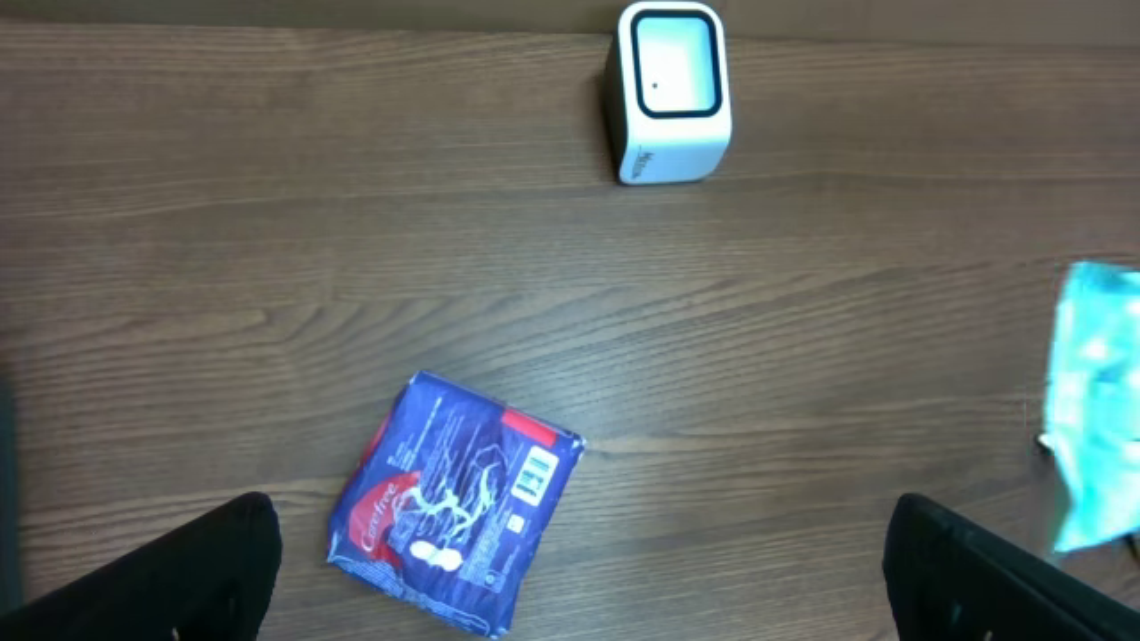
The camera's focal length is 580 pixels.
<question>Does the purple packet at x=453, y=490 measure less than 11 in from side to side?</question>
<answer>yes</answer>
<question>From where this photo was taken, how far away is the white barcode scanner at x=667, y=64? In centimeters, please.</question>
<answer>44.9 cm</answer>
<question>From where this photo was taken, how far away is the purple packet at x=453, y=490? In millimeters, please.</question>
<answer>344 mm</answer>
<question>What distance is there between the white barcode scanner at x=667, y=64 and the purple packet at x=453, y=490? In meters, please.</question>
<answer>0.350 m</answer>
